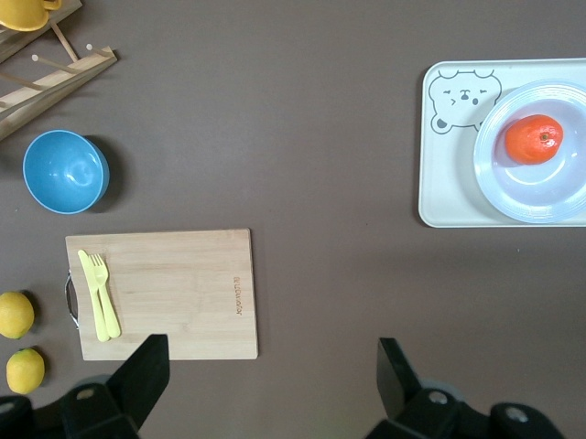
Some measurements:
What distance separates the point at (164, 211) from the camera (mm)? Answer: 623 millimetres.
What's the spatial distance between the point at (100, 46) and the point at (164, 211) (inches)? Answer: 11.6 inches.
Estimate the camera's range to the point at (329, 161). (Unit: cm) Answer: 59.8 centimetres.
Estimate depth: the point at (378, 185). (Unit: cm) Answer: 60.0 centimetres.
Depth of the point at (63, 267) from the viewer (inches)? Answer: 25.5 inches.
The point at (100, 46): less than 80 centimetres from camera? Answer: Yep.
